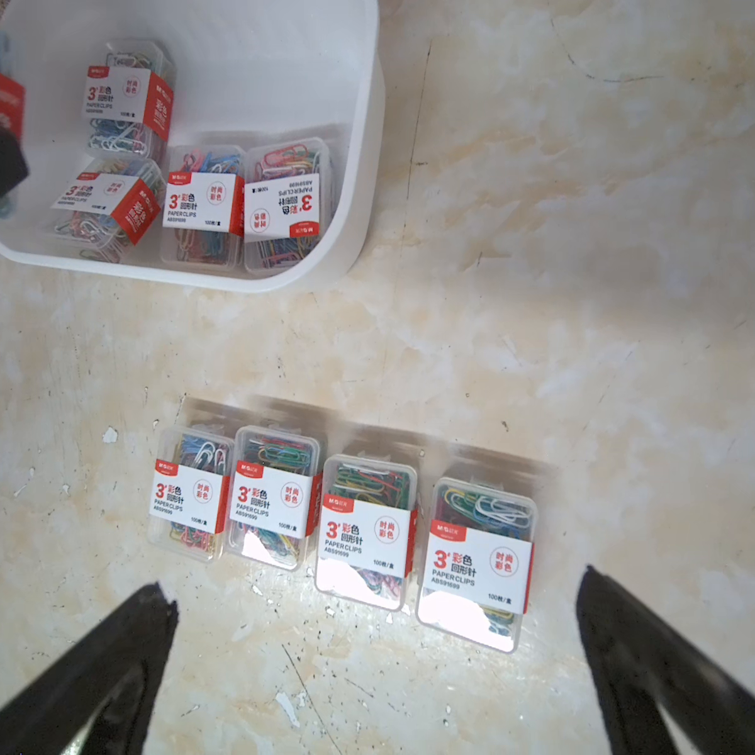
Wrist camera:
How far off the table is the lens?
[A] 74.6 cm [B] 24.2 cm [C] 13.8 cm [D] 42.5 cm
[B] 24.2 cm

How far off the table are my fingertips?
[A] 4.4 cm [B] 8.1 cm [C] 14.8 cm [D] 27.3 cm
[C] 14.8 cm

